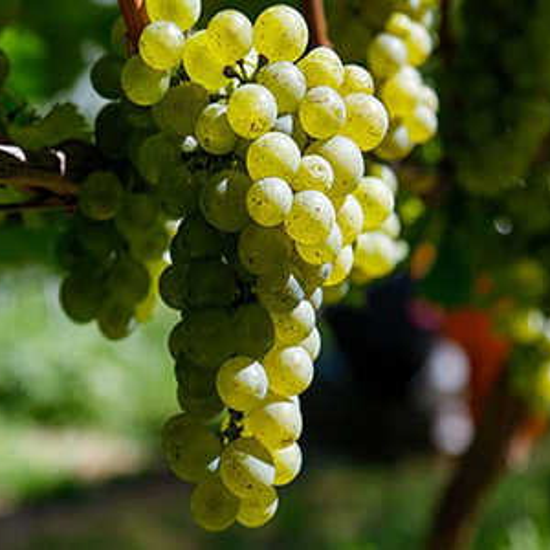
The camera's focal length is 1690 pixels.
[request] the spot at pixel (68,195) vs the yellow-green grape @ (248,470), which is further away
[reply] the spot at pixel (68,195)
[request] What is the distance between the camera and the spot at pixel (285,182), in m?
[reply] 0.401 m
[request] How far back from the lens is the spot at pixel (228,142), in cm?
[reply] 41.3 cm
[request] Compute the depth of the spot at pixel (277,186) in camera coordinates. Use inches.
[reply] 15.6 in
